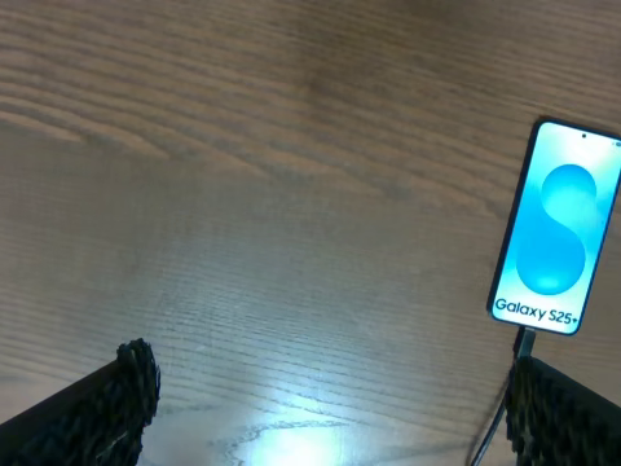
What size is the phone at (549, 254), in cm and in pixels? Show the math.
Real size: about 15.7 cm
Opposite edges: (531, 326), (583, 127)
Apparent size = sqrt((583 - 531)^2 + (326 - 127)^2) = 206 px
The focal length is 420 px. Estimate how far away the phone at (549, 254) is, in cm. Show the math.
Depth = focal length * real size / apparent size = 420 * 15.7 / 206 = 32.0 cm
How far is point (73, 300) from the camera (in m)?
0.31
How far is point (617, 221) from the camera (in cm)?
33.3
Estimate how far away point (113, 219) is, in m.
0.31
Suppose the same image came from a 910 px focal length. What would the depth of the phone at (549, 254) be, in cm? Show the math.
Depth = focal length * real size / apparent size = 910 * 15.7 / 206 = 69.4 cm
